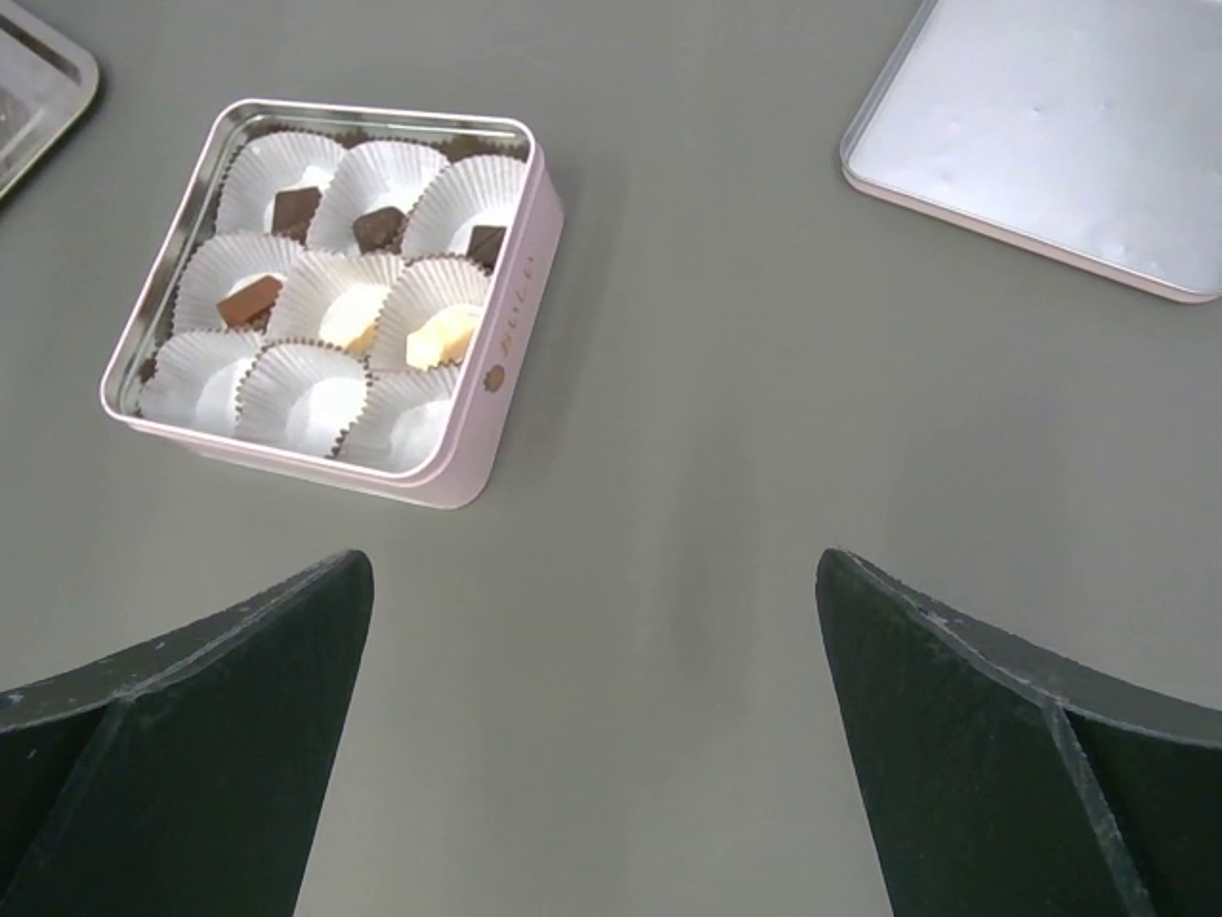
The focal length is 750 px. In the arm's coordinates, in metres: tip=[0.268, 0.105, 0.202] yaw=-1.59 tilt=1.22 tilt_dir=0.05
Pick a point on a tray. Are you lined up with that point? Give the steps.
Tray: at (451, 476)
Spot straight below the gripper: (681, 655)
Gap right in the image: about -0.095 m
Gap up in the image: about 0.074 m
Image right, in the arm's axes = (cos(yaw), sin(yaw)) = (cos(-1.59), sin(-1.59)) = (-0.019, -1.000)
Image up, in the arm's axes = (-sin(yaw), cos(yaw)) = (1.000, -0.019)
Move = gap right * image right + gap up * image up = -0.095 * (-0.019, -1.000) + 0.074 * (1.000, -0.019) = (0.076, 0.094) m
Goal = tip + move = (0.268, 0.105) + (0.076, 0.094) = (0.344, 0.199) m
Distance to move = sqrt(0.076^2 + 0.094^2) = 0.121 m
Lined up (within 0.02 m)? 0.121 >= 0.02, so no
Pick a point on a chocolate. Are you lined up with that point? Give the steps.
Chocolate: at (375, 230)
Spot straight below the gripper: (681, 655)
Gap right in the image: about -0.152 m
Gap up in the image: about 0.217 m
Image right, in the arm's axes = (cos(yaw), sin(yaw)) = (cos(-1.59), sin(-1.59)) = (-0.019, -1.000)
Image up, in the arm's axes = (-sin(yaw), cos(yaw)) = (1.000, -0.019)
Move = gap right * image right + gap up * image up = -0.152 * (-0.019, -1.000) + 0.217 * (1.000, -0.019) = (0.220, 0.148) m
Goal = tip + move = (0.268, 0.105) + (0.220, 0.148) = (0.488, 0.253) m
Distance to move = sqrt(0.220^2 + 0.148^2) = 0.265 m
Lined up (within 0.02 m)? 0.265 >= 0.02, so no
